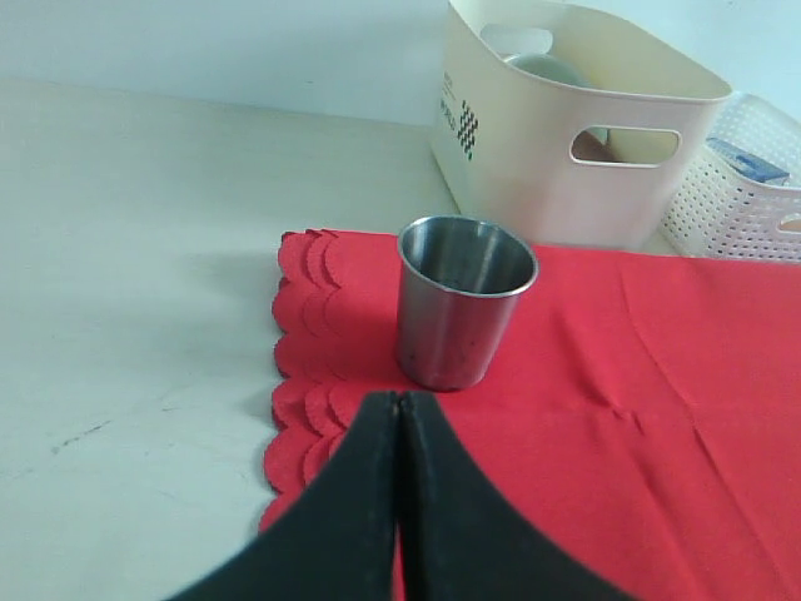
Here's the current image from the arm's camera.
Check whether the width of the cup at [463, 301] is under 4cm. No.
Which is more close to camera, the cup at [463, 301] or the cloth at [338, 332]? cup
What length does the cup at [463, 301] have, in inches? 3.8
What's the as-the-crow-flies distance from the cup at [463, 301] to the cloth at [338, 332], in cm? 10.8
